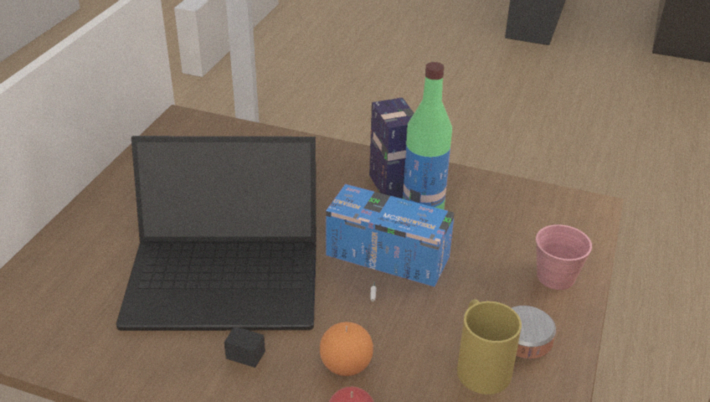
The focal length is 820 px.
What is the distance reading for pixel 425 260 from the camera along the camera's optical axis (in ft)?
4.37

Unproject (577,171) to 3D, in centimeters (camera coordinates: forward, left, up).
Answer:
(283.4, -76.4, 10.2)

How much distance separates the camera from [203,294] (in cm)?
131.8

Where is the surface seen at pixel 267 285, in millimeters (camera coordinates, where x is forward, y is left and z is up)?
(1337, 142, -137)

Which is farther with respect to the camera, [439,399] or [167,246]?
[167,246]

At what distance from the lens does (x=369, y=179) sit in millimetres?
1594

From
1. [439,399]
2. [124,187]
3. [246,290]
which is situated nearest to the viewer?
[439,399]

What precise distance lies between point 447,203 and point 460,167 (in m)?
0.12

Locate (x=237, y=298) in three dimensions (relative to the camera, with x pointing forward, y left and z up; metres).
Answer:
(1.312, 0.187, -0.155)

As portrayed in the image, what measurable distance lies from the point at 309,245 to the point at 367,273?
11.5cm

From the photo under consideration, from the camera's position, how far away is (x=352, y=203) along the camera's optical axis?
1372 mm

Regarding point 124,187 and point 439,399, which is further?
point 124,187

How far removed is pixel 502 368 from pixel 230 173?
1.806 feet

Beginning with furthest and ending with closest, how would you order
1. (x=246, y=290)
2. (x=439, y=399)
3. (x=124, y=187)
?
(x=124, y=187)
(x=246, y=290)
(x=439, y=399)

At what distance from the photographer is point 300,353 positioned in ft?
4.06

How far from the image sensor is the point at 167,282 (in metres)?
1.34

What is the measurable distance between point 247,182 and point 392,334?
1.169ft

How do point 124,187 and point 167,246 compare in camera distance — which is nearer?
point 167,246

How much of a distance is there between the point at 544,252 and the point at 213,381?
0.55 m

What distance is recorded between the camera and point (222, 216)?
140.7cm

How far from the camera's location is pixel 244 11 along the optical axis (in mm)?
2737

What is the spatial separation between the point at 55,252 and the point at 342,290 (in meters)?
0.50

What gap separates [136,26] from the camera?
160.9 centimetres
